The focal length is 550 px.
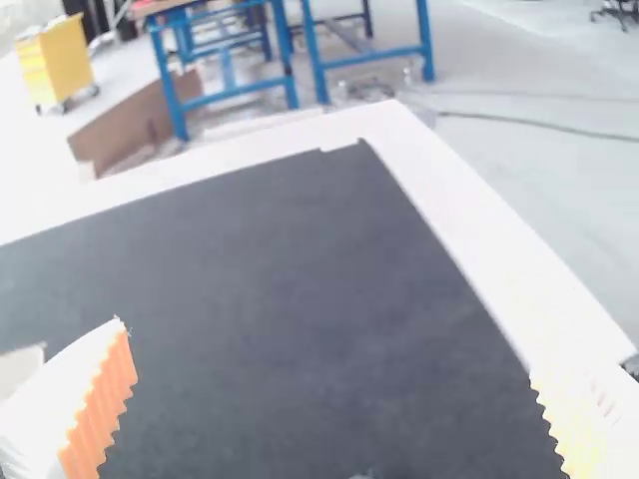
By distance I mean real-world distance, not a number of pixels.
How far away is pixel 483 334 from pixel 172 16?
2.94 m

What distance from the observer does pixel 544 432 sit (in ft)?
1.39

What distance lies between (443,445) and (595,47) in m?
4.35

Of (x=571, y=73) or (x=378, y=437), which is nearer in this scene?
(x=378, y=437)

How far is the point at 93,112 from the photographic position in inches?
167.44

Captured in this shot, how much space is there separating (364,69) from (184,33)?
1.53 meters

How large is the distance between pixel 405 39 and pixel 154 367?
4.19 metres

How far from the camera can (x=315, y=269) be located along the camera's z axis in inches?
26.27

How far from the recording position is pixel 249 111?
324.7 centimetres

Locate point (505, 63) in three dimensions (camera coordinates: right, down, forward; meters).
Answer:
(1.275, -1.345, 3.532)

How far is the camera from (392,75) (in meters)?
3.56

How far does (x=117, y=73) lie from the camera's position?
17.399 ft

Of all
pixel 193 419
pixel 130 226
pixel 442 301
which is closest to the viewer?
pixel 193 419

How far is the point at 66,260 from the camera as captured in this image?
0.79 m

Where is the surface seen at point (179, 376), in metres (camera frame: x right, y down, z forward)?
(-0.157, 0.134, 0.555)

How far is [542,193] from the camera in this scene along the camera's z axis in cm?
210.7

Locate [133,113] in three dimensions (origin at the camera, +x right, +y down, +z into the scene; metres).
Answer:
(-1.156, -0.827, 3.015)

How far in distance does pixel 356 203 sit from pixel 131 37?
7213 mm

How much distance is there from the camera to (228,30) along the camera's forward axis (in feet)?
17.09

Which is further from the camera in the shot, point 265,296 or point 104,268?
point 104,268

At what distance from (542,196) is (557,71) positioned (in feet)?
5.70

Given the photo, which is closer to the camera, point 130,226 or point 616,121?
point 130,226

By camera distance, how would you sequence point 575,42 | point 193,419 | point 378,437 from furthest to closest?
point 575,42 → point 193,419 → point 378,437
